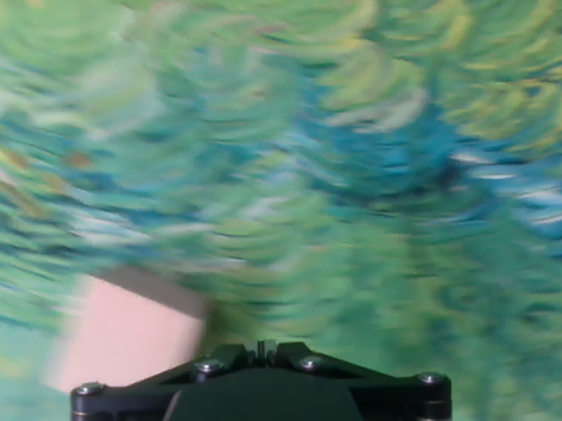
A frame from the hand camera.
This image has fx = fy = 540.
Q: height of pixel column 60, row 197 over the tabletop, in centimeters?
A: Its height is 0.0 centimeters.
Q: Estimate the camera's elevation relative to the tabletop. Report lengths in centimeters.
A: The camera is at 32.6 centimeters.
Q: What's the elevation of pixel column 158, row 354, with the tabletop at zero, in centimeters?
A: It's 4.8 centimeters up.
